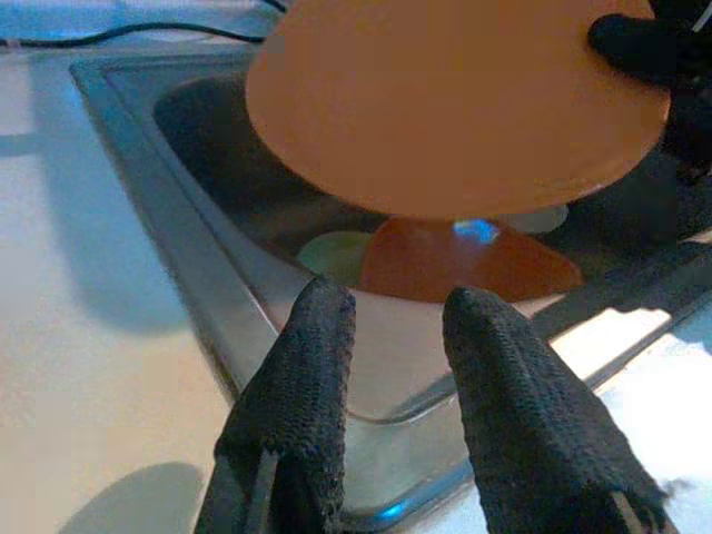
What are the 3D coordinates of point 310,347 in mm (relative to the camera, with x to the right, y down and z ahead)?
(-8, 12, 71)

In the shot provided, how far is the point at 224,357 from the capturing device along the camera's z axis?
0.138m

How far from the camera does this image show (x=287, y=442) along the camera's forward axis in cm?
5.7

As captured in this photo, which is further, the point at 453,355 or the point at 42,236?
the point at 42,236

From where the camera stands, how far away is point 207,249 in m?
0.179

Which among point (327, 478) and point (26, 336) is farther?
point (26, 336)

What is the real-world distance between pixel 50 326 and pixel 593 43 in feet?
0.815

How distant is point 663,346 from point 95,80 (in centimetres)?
36.8

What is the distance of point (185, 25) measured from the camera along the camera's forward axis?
1.419 feet

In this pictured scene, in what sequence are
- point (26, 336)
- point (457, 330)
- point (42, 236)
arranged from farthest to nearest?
point (42, 236) → point (26, 336) → point (457, 330)

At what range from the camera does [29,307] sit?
152 millimetres

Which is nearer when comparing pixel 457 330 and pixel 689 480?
pixel 457 330

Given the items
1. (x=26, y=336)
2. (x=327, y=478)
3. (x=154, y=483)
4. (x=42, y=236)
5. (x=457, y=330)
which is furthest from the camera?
(x=42, y=236)

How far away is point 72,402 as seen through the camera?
0.416 feet

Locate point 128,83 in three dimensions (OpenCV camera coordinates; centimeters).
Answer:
(-16.3, -13.2, 31.3)

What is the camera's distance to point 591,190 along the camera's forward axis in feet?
0.590

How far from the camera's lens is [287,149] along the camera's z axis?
21.2 cm

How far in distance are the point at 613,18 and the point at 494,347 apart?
0.200 m

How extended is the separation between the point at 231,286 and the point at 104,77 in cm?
25.2

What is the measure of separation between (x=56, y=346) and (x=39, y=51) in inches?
14.05

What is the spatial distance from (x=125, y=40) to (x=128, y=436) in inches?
16.47

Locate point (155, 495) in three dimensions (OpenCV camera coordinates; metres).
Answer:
(-0.050, 0.055, 0.110)

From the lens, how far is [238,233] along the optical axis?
0.190 m
